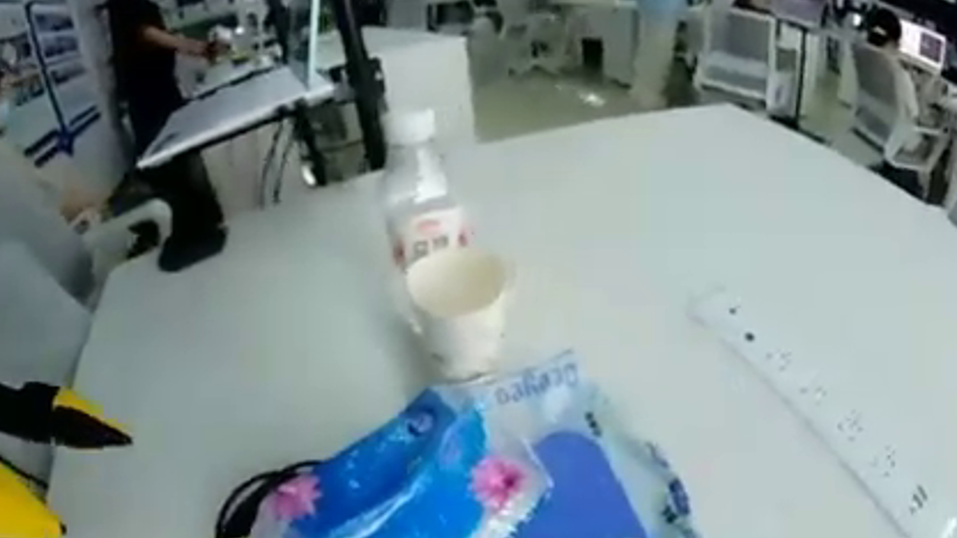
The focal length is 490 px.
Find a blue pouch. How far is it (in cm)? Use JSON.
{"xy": [389, 523], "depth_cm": 22.7}
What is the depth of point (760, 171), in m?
0.563
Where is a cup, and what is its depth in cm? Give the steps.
Position in the image: (456, 288)
Endpoints: (458, 249), (458, 378)
Size in pixels = 378 - 249 = 129 px
Physical size ≈ 8.8 cm
Depth = focal length × physical size / size in pixels = 490 × 8.8 / 129 = 33.4 cm
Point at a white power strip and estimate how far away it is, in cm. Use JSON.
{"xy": [732, 323], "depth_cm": 35.1}
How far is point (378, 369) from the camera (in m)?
0.375
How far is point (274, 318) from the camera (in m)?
0.447
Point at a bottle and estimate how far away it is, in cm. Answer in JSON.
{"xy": [426, 219], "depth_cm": 32.1}
